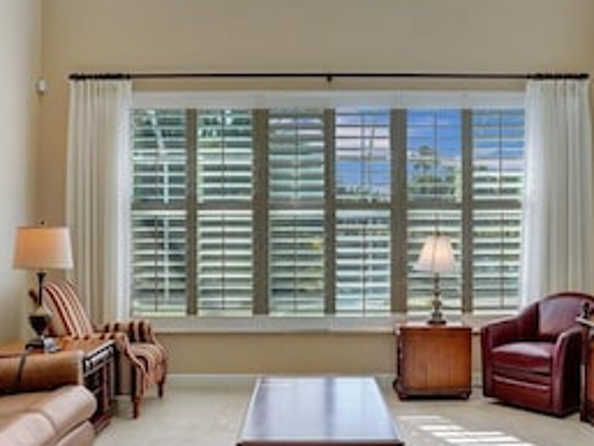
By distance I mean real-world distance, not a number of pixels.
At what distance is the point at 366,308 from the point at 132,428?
234 cm

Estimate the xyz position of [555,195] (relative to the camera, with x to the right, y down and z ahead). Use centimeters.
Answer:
(225, -24, 629)

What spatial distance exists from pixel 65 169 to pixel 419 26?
11.1 ft

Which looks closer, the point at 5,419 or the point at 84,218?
the point at 5,419

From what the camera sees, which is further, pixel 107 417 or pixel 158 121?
pixel 158 121

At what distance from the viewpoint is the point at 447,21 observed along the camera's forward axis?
21.4 feet

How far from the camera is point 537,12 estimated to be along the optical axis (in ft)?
21.3

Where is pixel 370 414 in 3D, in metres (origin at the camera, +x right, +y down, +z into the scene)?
(0.37, 0.95, 3.65)

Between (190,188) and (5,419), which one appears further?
(190,188)

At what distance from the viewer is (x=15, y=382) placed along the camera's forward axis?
436 centimetres

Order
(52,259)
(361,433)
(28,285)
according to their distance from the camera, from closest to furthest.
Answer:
1. (361,433)
2. (52,259)
3. (28,285)

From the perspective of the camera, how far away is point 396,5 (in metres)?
6.52

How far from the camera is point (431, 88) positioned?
21.4ft

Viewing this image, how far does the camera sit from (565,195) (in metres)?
6.31

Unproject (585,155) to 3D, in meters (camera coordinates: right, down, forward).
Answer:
(2.52, -0.59, 6.33)

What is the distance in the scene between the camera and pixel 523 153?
6.52 meters

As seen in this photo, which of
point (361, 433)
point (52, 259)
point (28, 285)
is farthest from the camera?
point (28, 285)

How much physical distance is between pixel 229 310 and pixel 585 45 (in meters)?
3.98

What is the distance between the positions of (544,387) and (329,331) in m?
1.91

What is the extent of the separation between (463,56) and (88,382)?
413 cm

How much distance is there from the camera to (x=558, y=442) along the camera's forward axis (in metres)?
4.78

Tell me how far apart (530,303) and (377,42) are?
2654 millimetres

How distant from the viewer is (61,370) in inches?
171
